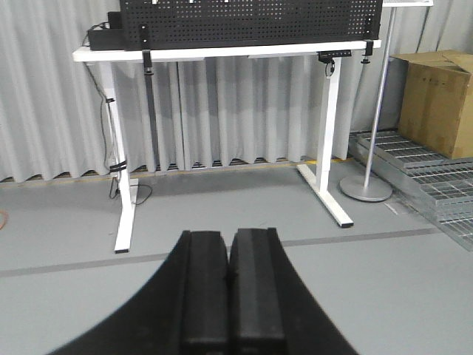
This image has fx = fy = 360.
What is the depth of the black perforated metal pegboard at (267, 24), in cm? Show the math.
True size: about 96.4 cm
Edge pixels: (123, 24), (379, 24)
Size in the image = 379 - 123 = 256 px
Distance = focal length * true size / size in the image = 360 * 96.4 / 256 = 135.6 cm
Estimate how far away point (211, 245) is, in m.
0.114
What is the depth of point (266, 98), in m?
2.193
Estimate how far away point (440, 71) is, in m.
1.911
